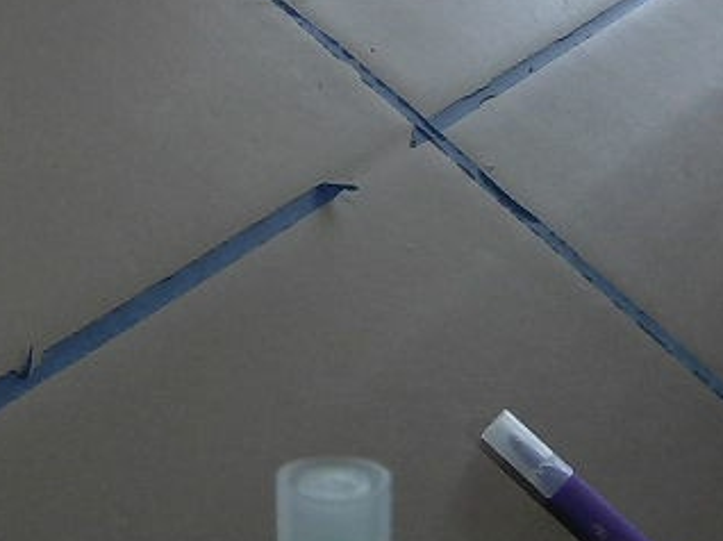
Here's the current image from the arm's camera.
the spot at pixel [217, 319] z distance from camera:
42.5 centimeters
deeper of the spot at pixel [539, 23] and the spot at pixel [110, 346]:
the spot at pixel [539, 23]
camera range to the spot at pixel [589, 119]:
63.1 centimeters
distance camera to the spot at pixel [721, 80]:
72.6 centimeters
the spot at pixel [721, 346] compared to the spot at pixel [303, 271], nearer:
the spot at pixel [303, 271]
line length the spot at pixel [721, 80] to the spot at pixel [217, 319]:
44.9 centimeters
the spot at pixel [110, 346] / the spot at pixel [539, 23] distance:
39.7 centimeters
